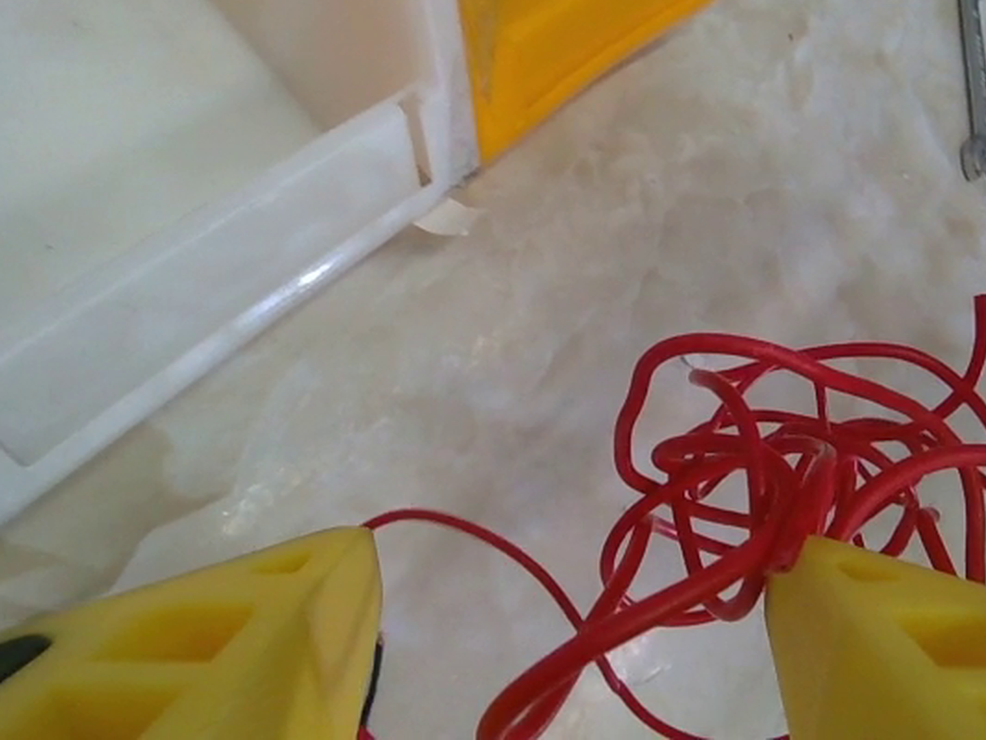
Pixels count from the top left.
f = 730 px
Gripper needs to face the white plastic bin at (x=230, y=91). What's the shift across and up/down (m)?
Slide 0.084 meters left and 0.041 meters up.

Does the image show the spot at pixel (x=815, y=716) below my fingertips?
Yes.

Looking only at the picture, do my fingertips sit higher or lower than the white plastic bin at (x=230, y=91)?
In the picture, the fingertips appear lower than the white plastic bin at (x=230, y=91).

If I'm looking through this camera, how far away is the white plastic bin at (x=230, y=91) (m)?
The white plastic bin at (x=230, y=91) sits about 0.176 meters away.

